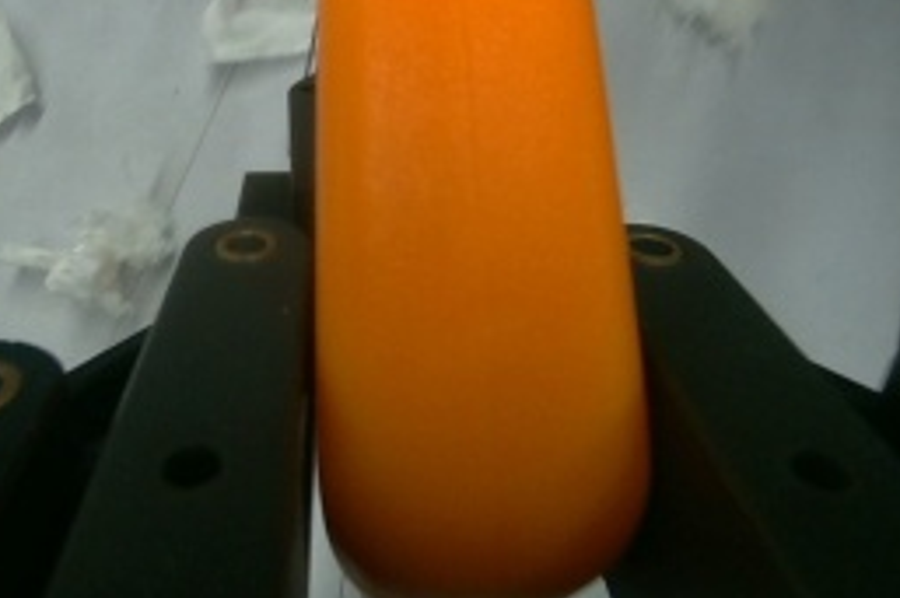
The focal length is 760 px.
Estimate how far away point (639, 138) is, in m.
0.217
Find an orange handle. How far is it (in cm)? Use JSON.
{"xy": [481, 361], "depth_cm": 6.6}
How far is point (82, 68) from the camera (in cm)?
20.9
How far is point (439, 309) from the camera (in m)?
0.067
